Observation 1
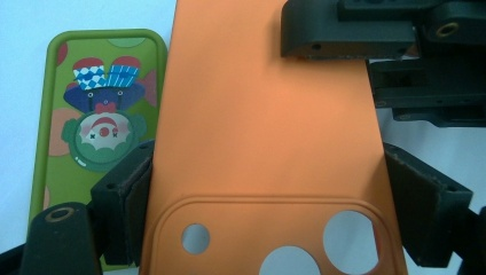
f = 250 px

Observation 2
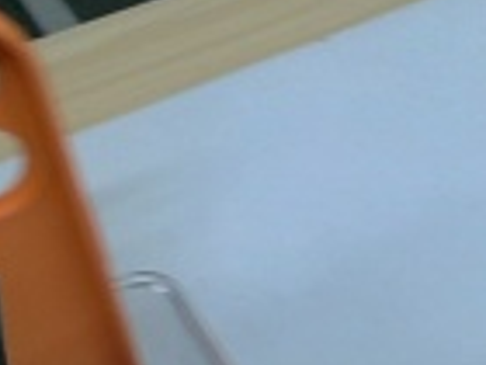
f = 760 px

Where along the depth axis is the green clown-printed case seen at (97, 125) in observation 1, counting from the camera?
15.3 cm
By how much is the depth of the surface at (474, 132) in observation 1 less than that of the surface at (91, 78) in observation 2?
20.0 cm
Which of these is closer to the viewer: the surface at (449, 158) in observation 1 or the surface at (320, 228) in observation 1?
the surface at (320, 228) in observation 1
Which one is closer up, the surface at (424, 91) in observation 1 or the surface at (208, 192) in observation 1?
the surface at (208, 192) in observation 1
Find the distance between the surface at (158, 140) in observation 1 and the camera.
7.4 cm
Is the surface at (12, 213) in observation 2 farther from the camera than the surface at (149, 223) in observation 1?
yes
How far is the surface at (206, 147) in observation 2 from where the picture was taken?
33.2 cm
